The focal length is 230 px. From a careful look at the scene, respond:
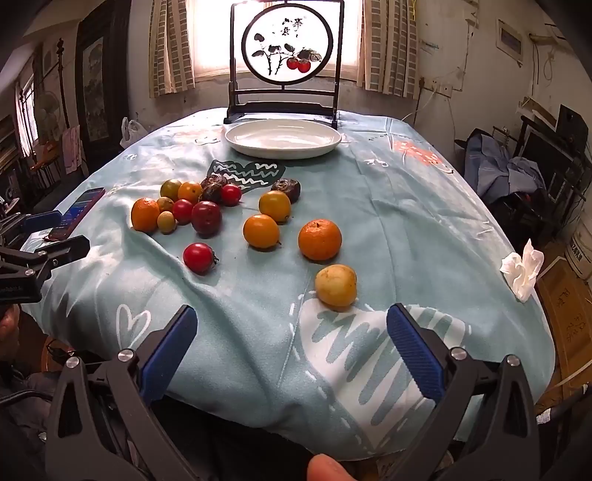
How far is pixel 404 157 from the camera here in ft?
1.46

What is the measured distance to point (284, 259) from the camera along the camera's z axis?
231 mm

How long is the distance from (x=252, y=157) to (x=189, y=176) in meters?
0.13

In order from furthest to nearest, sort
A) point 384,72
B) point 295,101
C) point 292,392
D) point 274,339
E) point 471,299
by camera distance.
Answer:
point 295,101 > point 384,72 > point 471,299 > point 274,339 > point 292,392

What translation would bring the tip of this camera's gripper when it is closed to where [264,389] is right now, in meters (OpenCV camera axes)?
(-0.020, 0.061, -0.004)

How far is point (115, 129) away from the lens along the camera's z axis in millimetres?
1128

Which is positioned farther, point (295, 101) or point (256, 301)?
point (295, 101)

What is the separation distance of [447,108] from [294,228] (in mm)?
1420

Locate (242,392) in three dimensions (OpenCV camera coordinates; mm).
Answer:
(-35, 104, 129)

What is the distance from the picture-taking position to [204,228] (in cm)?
24.7

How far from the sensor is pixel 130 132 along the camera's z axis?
1.00 m

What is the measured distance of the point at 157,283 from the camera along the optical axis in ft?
0.63

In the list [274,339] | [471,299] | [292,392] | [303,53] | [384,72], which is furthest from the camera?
[384,72]

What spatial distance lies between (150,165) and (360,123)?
2.078 ft

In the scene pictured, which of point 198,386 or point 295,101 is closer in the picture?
point 198,386

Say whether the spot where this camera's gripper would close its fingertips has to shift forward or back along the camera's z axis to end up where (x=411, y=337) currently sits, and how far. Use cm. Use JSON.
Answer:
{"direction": "back", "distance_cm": 4.7}

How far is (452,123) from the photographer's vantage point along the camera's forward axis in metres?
1.02

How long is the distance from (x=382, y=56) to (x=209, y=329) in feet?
4.05

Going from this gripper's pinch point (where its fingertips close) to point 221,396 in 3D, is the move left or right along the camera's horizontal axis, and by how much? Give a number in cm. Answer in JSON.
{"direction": "left", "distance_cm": 5.2}

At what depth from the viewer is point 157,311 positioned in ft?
0.54

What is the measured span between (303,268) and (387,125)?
2.241ft

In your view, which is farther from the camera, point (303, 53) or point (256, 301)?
point (303, 53)

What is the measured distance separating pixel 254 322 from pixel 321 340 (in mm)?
51

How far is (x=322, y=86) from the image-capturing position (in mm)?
1086

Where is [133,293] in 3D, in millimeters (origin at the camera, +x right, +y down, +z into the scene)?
(-151, 49, 173)

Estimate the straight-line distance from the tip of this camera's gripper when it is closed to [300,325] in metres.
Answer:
0.04

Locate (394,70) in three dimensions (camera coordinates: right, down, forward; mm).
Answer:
(510, -859, 816)
